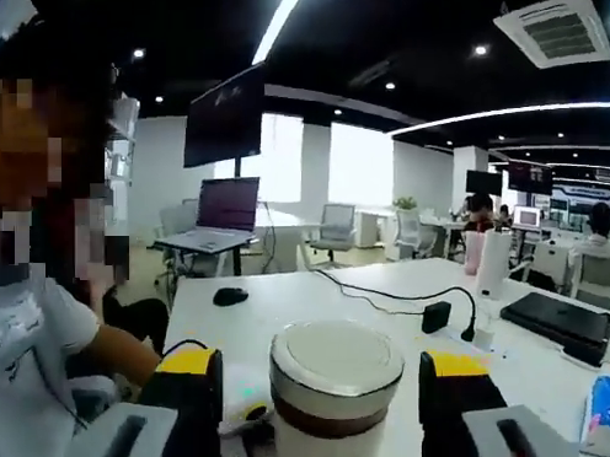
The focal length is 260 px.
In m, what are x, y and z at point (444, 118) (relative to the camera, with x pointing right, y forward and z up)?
(2.477, 3.883, 2.012)

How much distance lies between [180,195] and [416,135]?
5115 millimetres

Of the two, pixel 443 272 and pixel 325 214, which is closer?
pixel 443 272

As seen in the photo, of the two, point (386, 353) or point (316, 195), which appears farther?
point (316, 195)

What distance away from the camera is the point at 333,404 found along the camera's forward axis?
7.7 centimetres

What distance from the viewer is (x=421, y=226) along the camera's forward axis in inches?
129.93

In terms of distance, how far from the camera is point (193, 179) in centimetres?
427.7

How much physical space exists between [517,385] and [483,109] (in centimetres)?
470.5

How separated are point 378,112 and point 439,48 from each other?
7.245 feet

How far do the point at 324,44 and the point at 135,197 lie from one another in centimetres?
387.1

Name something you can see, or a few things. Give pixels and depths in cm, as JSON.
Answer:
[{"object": "cup lid", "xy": [336, 363], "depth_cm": 9.3}]

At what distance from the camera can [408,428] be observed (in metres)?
0.243

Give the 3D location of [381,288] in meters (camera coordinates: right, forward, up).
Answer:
(0.247, 0.795, -0.191)

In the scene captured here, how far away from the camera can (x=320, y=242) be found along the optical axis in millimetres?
3262

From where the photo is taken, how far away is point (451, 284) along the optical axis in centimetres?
81.1

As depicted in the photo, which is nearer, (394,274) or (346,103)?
(394,274)

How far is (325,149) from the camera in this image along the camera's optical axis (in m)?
5.045

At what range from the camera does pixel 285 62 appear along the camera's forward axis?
3.081 meters
